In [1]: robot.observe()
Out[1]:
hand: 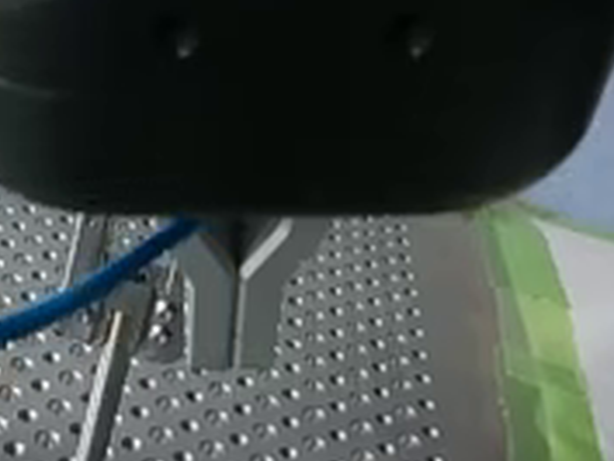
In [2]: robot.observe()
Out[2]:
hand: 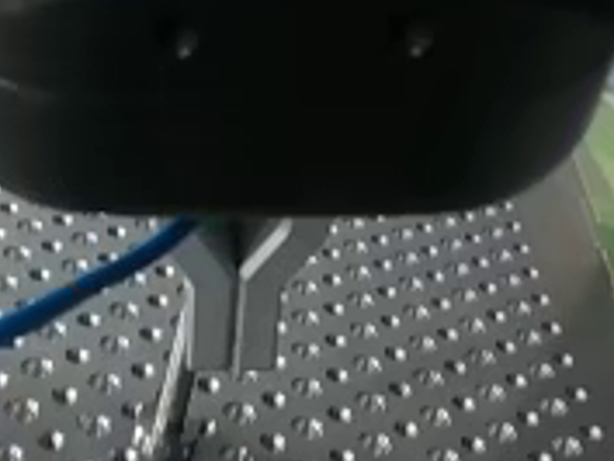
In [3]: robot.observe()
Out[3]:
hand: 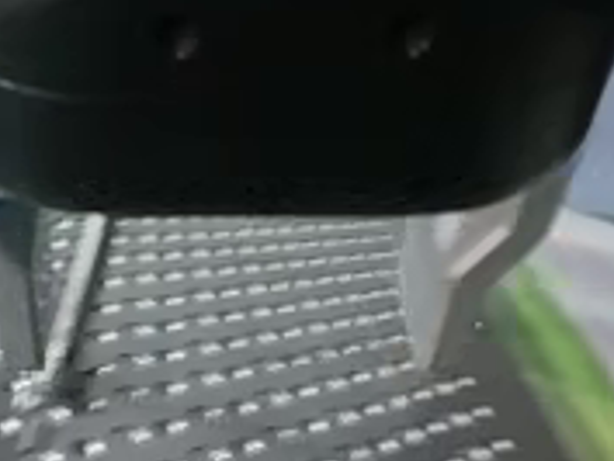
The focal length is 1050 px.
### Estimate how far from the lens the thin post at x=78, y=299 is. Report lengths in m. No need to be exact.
0.25 m

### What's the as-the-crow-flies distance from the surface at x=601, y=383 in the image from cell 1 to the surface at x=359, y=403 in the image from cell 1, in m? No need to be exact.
0.14 m

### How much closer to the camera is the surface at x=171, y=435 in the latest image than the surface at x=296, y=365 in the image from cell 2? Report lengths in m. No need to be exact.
0.08 m

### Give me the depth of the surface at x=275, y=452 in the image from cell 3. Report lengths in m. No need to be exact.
0.26 m

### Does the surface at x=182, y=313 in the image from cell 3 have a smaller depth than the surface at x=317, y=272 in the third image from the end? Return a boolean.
true

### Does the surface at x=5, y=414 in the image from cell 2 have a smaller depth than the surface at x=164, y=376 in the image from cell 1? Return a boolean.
true

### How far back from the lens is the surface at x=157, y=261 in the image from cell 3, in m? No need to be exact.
0.36 m

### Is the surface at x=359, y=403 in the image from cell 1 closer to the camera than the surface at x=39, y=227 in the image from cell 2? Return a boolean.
false

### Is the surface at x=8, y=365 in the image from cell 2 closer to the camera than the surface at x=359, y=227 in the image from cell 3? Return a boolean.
true

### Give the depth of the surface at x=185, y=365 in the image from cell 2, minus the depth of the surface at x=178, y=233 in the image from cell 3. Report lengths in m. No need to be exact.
-0.13 m

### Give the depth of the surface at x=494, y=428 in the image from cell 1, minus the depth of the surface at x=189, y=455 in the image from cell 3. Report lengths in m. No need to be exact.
0.22 m

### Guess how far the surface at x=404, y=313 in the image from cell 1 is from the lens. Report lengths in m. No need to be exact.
0.54 m

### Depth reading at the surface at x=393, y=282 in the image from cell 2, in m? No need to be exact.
0.39 m

